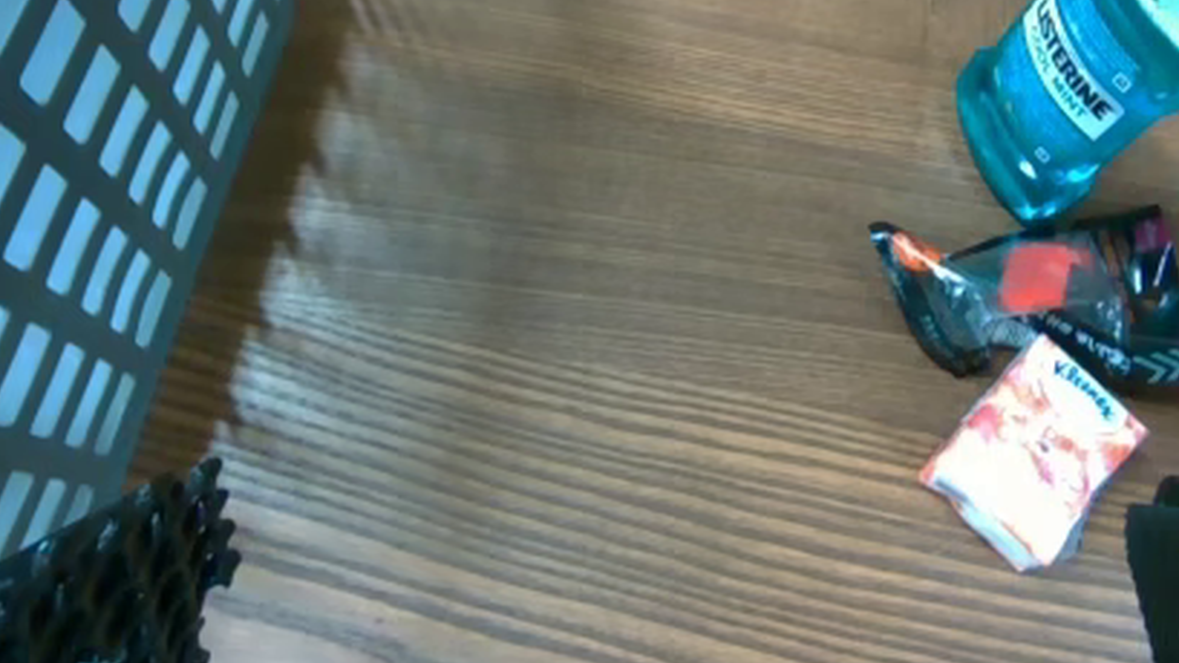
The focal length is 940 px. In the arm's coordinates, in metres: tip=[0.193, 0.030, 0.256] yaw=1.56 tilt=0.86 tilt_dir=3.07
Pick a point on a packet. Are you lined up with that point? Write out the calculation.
Packet: at (1050, 436)
Going straight down, the gripper lands at: (621, 579)
Offset right in the picture ≈ 0.157 m
Offset up in the picture ≈ 0.051 m
Picture right, in the arm's axes = (cos(yaw), sin(yaw)) = (cos(1.56), sin(1.56)) = (0.011, 1.000)
Picture up, in the arm's axes = (-sin(yaw), cos(yaw)) = (-1.000, 0.011)
Move = offset right × picture right + offset up × picture up = 0.157 × (0.011, 1.000) + 0.051 × (-1.000, 0.011) = (-0.049, 0.158) m
Target = tip + move = (0.193, 0.030) + (-0.049, 0.158) = (0.144, 0.188) m
Length of the move = √((-0.049)² + 0.158²) = 0.165 m
Lined up (within 0.02 m)? 0.165 ≥ 0.02, so no
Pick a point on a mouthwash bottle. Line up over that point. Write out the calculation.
Mouthwash bottle: at (1119, 41)
Going straight down, the gripper lands at: (621, 579)
Offset right in the picture ≈ 0.161 m
Offset up in the picture ≈ 0.169 m
Picture right, in the arm's axes = (cos(yaw), sin(yaw)) = (cos(1.56), sin(1.56)) = (0.011, 1.000)
Picture up, in the arm's axes = (-sin(yaw), cos(yaw)) = (-1.000, 0.011)
Move = offset right × picture right + offset up × picture up = 0.161 × (0.011, 1.000) + 0.169 × (-1.000, 0.011) = (-0.167, 0.163) m
Target = tip + move = (0.193, 0.030) + (-0.167, 0.163) = (0.026, 0.193) m
Length of the move = √((-0.167)² + 0.163²) = 0.233 m
Already lined up (within 0.02 m)? 0.233 ≥ 0.02, so no
